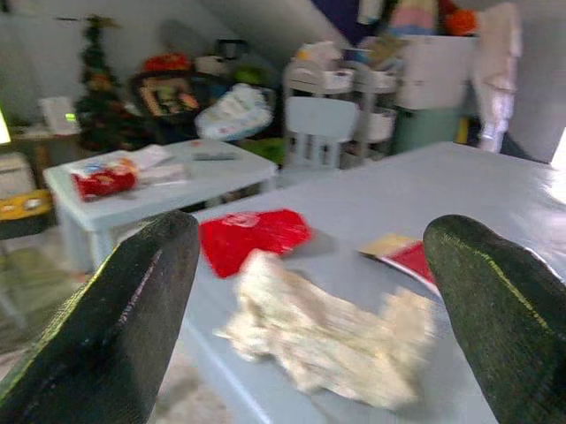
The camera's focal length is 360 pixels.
Query: How far back from the lens is the small red-and-yellow wrapper at <410, 256>? Reply in plain English.
Result: The distance from the camera to the small red-and-yellow wrapper at <410, 256> is 35.8 cm.
Query: Depth reading at the crumpled white paper at <326, 340>? Reply in plain English.
Result: The z-distance from the camera to the crumpled white paper at <326, 340> is 24.5 cm.
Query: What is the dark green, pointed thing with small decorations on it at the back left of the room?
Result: It looks like a small decorated Christmas tree.
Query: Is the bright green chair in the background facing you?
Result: The chair is pale, not bright green.
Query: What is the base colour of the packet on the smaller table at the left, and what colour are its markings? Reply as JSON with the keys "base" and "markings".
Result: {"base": "red", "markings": "white"}
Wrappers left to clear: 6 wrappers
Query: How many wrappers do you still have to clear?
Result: I still have 6 wrappers to clear.
Query: Work out how far the point at <259, 240> is from the camera's viewpoint. Reply in plain English.
Result: The estimated depth of the point at <259, 240> from the camera is 35.9 cm.
